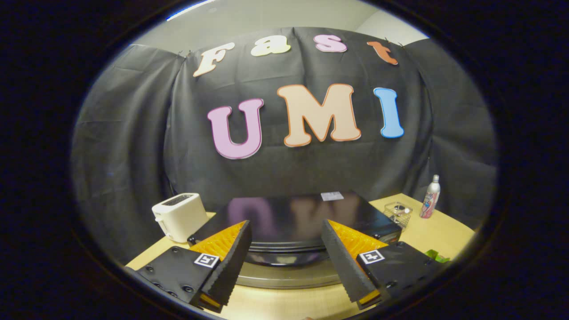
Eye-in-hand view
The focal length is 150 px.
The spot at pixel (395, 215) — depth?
331 millimetres.
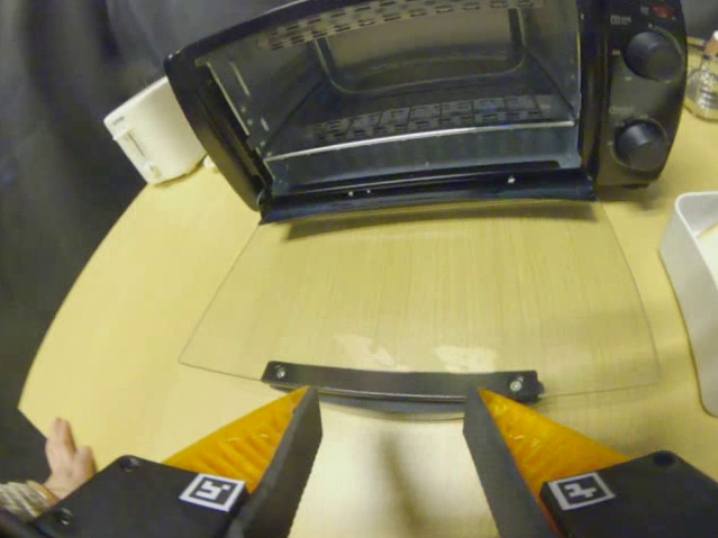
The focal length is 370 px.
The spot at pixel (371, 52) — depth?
350 millimetres.
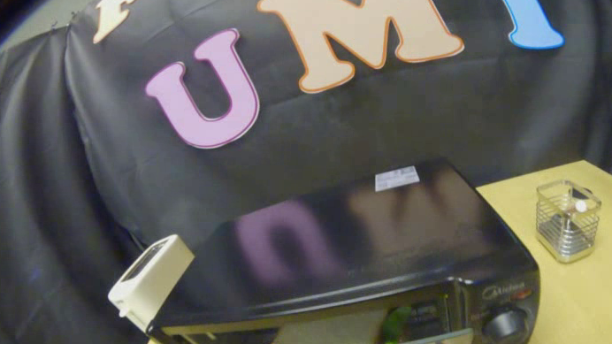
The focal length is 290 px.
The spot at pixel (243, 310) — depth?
187 millimetres.
